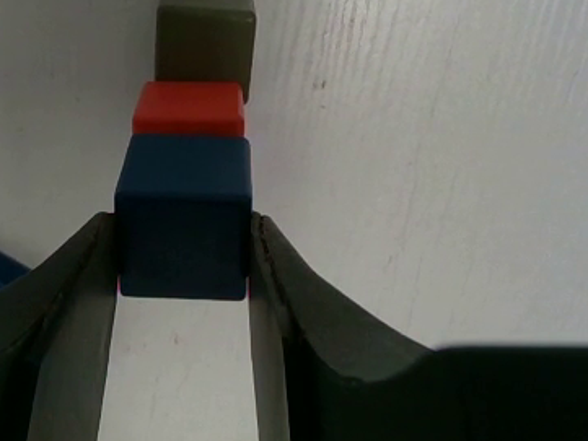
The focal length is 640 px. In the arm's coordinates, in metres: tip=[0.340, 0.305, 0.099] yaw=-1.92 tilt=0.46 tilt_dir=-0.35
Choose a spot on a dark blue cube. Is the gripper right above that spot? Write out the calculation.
Dark blue cube: pixel (184, 186)
Going straight down, the gripper lands at: (185, 226)
Gap right in the picture ≈ 0.000 m
Gap up in the picture ≈ 0.013 m
Picture right, in the arm's axes = (cos(yaw), sin(yaw)) = (cos(-1.92), sin(-1.92)) = (-0.342, -0.940)
Picture up, in the arm's axes = (-sin(yaw), cos(yaw)) = (0.940, -0.342)
Move = gap right * picture right + gap up * picture up = 0.000 * (-0.342, -0.940) + 0.013 * (0.940, -0.342) = (0.012, -0.004) m
New position = tip + move = (0.340, 0.305) + (0.012, -0.004) = (0.352, 0.301) m
Distance to move = sqrt(0.012^2 + (-0.004)^2) = 0.013 m
Lined up (within 0.02 m)? 0.013 < 0.02, so yes
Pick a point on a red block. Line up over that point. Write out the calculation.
Red block: pixel (173, 106)
Going straight down, the gripper lands at: (185, 226)
Gap right in the picture ≈ -0.005 m
Gap up in the picture ≈ 0.017 m
Picture right, in the arm's axes = (cos(yaw), sin(yaw)) = (cos(-1.92), sin(-1.92)) = (-0.342, -0.940)
Picture up, in the arm's axes = (-sin(yaw), cos(yaw)) = (0.940, -0.342)
Move = gap right * picture right + gap up * picture up = -0.005 * (-0.342, -0.940) + 0.017 * (0.940, -0.342) = (0.018, -0.001) m
New position = tip + move = (0.340, 0.305) + (0.018, -0.001) = (0.358, 0.304) m
Distance to move = sqrt(0.018^2 + (-0.001)^2) = 0.018 m
Lined up before the move (within 0.02 m)? 0.018 < 0.02, so yes
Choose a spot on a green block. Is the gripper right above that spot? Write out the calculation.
Green block: pixel (206, 25)
Going straight down, the gripper lands at: (185, 226)
Gap right in the picture ≈ 0.003 m
Gap up in the picture ≈ 0.035 m
Picture right, in the arm's axes = (cos(yaw), sin(yaw)) = (cos(-1.92), sin(-1.92)) = (-0.342, -0.940)
Picture up, in the arm's axes = (-sin(yaw), cos(yaw)) = (0.940, -0.342)
Move = gap right * picture right + gap up * picture up = 0.003 * (-0.342, -0.940) + 0.035 * (0.940, -0.342) = (0.032, -0.015) m
New position = tip + move = (0.340, 0.305) + (0.032, -0.015) = (0.372, 0.290) m
Distance to move = sqrt(0.032^2 + (-0.015)^2) = 0.035 m
Lined up (within 0.02 m)? 0.035 >= 0.02, so no
